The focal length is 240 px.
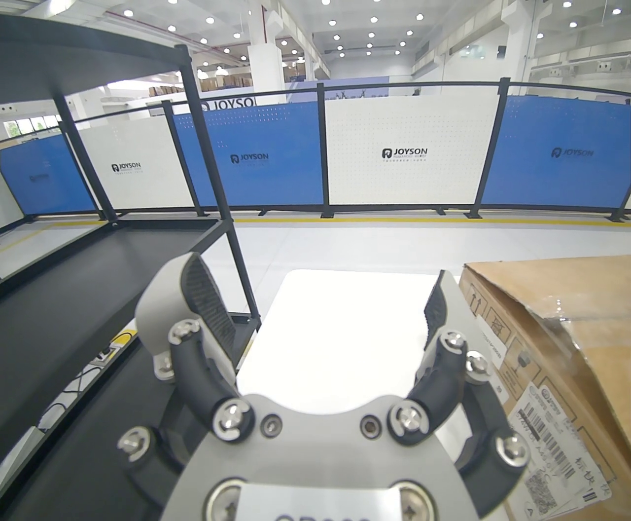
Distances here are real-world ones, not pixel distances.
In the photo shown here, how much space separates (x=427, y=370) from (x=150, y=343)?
0.090 meters

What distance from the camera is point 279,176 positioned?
2.419 metres

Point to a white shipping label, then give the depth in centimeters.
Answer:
[552,444], 15.3 centimeters

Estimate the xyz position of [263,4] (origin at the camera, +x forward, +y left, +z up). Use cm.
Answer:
(298.4, 79.0, 352.4)

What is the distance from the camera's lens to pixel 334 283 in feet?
1.712

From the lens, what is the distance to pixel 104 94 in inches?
116.41

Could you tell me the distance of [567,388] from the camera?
145mm

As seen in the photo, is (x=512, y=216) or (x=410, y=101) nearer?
(x=410, y=101)

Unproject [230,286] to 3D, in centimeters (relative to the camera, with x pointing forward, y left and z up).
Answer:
(160.7, 61.5, -17.8)

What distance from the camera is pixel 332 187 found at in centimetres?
243.8

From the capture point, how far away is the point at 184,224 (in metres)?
0.602

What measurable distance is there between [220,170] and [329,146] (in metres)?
1.153

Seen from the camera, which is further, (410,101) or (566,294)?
(410,101)

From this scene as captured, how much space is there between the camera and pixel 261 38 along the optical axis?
307.8cm

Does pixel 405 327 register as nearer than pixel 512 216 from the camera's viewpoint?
Yes

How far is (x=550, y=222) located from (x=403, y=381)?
286.6cm

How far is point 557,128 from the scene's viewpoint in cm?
185.3

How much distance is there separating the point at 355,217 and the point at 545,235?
171.6cm

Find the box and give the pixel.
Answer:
(567, 316)
